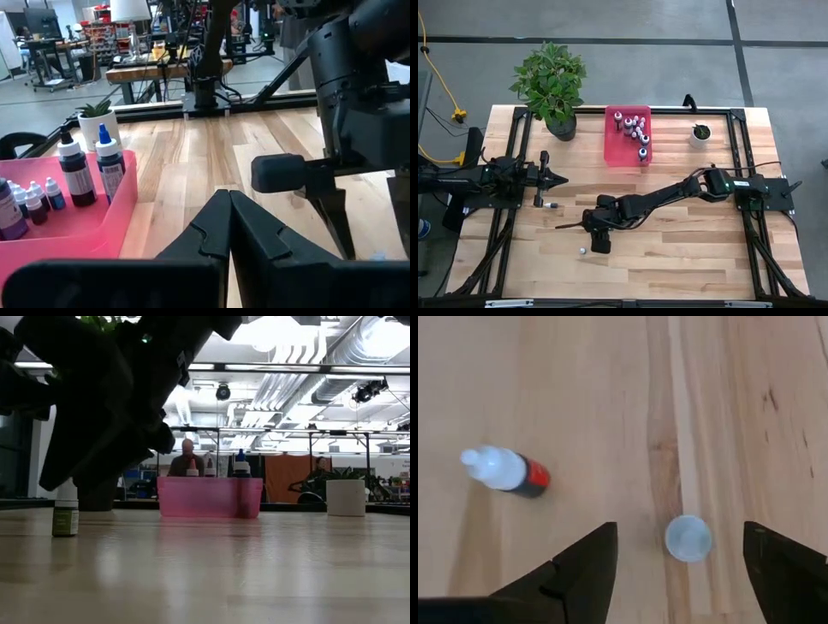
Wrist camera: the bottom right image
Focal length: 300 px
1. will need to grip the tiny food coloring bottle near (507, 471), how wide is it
0.7 in
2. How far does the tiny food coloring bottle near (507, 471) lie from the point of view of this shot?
4.8 in
